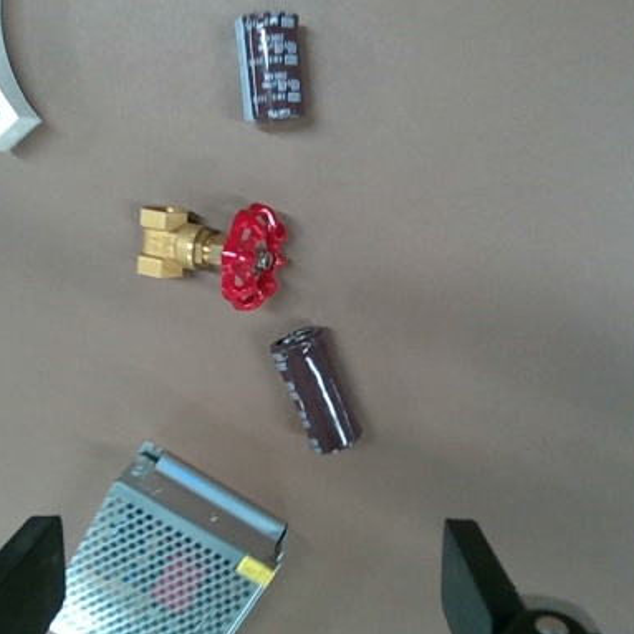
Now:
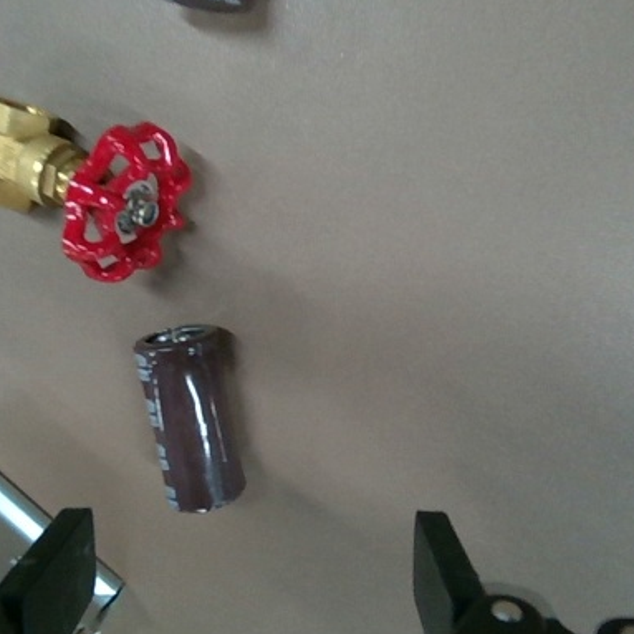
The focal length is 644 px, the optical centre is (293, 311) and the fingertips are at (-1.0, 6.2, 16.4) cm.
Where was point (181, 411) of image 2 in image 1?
[311, 386]
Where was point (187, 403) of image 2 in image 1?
[313, 380]
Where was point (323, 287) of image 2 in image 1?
[386, 284]
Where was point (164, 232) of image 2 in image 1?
[274, 270]
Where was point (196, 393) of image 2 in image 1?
[317, 372]
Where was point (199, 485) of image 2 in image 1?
[332, 434]
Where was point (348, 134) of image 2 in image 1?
[382, 180]
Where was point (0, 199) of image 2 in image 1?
[165, 272]
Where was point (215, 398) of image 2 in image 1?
[331, 374]
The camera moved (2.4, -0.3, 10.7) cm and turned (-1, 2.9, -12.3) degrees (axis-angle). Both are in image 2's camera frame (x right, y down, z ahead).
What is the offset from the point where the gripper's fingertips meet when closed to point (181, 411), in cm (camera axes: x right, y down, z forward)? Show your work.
Match in image 1: (311, 386)
Lens distortion: small
Without the rotation = (311, 386) rotated by (1, -2.9, 12.3) degrees = (263, 373)
Parallax in x = 263 - 181 = 82 px
Pixels from centre = 263 - 293 = -30 px
Depth = (focal length * move right - pixels from centre * move ahead) / parallax = (644 * 2.4 - (-30) * 10.7) / 82 = (1545.6 - (-321)) / 82 = 1866.6 / 82 = 22.8 cm
Right of the camera = (x - centre x) * depth / focal length = (181 - 293) * 22.8 / 644 = -4.0 cm
Down from the camera = (y - centre y) * depth / focal length = (411 - 311) * 22.8 / 644 = 3.5 cm
From the fingertips = (right, down, depth) - fingertips = (-4.0, 3.5, 22.8) - (-1.0, 6.2, 16.4) = (-3.0, -2.7, 6.4) cm
Between the fingers? no
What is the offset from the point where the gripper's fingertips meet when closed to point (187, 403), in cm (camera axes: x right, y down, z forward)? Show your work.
Match in image 1: (313, 380)
Lens distortion: small
Without the rotation = (313, 380) rotated by (1, -2.9, 12.3) degrees = (267, 368)
Parallax in x = 267 - 187 = 80 px
Pixels from centre = 267 - 293 = -26 px
Depth = (focal length * move right - pixels from centre * move ahead) / parallax = (644 * 2.4 - (-26) * 10.7) / 80 = (1545.6 - (-278.2)) / 80 = 1823.8 / 80 = 22.8 cm
Right of the camera = (x - centre x) * depth / focal length = (187 - 293) * 22.8 / 644 = -3.8 cm
Down from the camera = (y - centre y) * depth / focal length = (403 - 311) * 22.8 / 644 = 3.3 cm
From the fingertips = (right, down, depth) - fingertips = (-3.8, 3.3, 22.8) - (-1.0, 6.2, 16.4) = (-2.8, -2.9, 6.4) cm
Between the fingers? no
